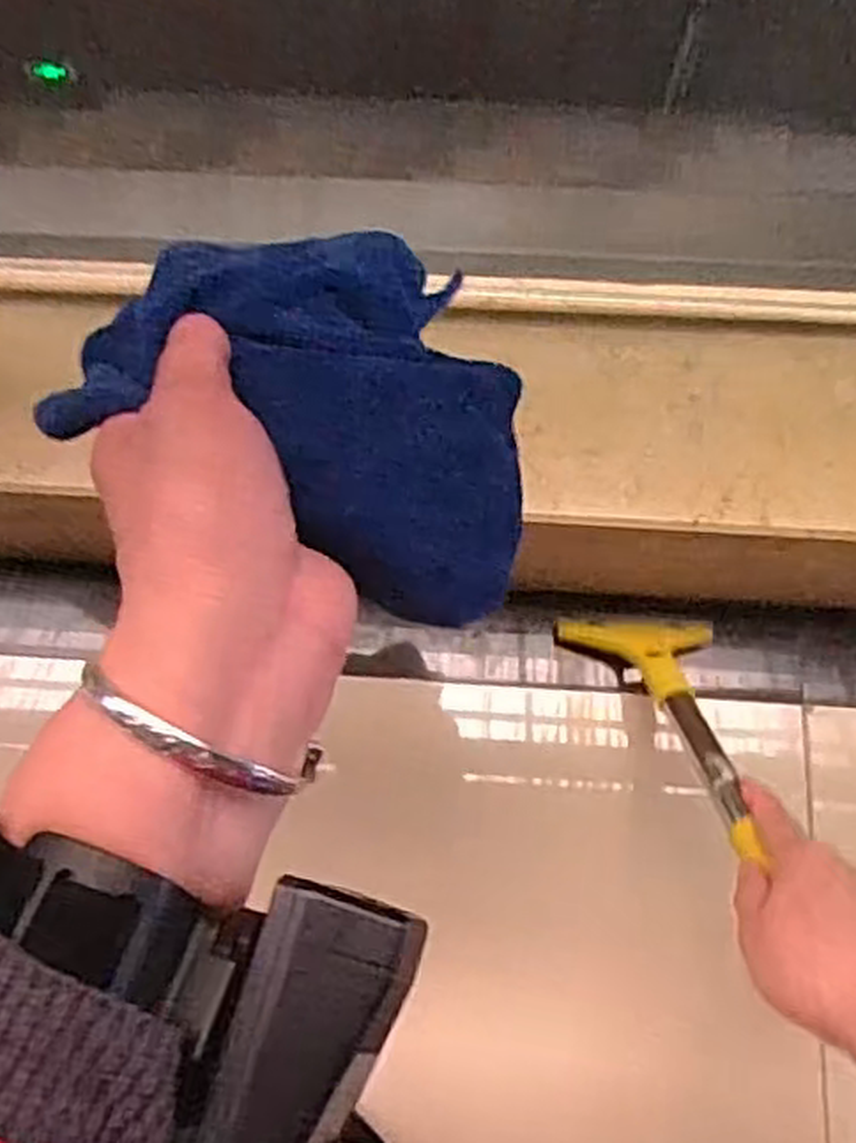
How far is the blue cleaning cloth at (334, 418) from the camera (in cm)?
31.0
